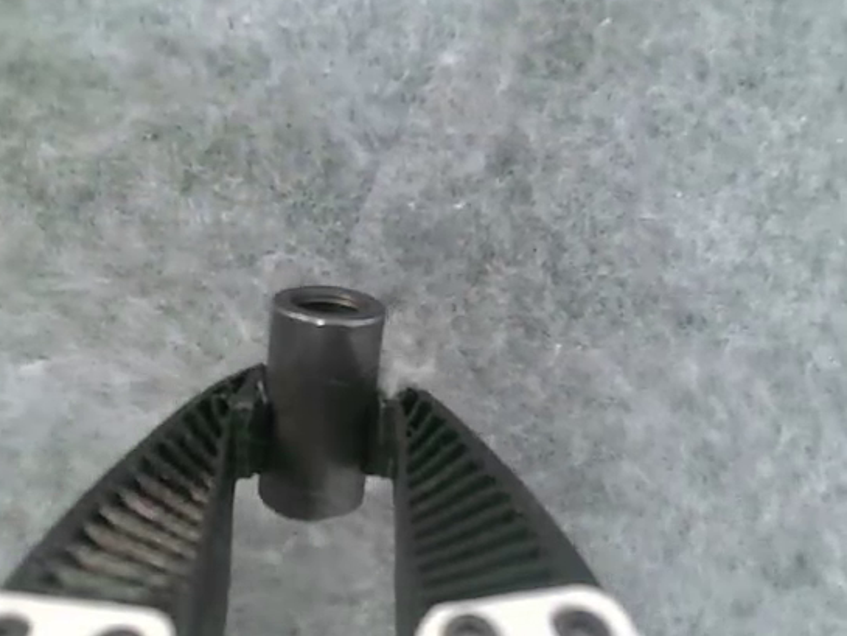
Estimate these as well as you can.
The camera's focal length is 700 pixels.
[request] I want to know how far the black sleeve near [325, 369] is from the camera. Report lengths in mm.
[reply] approx. 116 mm
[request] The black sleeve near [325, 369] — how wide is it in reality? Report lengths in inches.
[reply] approx. 0.8 in
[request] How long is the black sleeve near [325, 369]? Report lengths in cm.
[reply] approx. 4.1 cm
